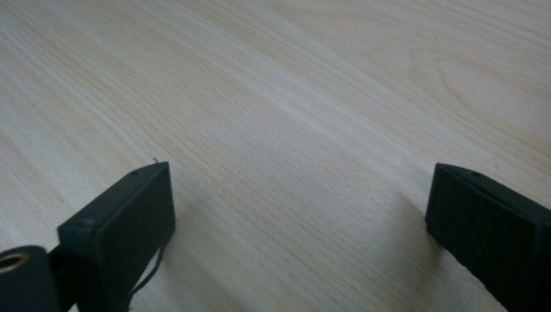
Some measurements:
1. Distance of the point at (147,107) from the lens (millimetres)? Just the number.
124
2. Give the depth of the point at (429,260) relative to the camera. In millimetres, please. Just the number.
94
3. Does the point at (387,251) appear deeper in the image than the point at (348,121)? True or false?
False.
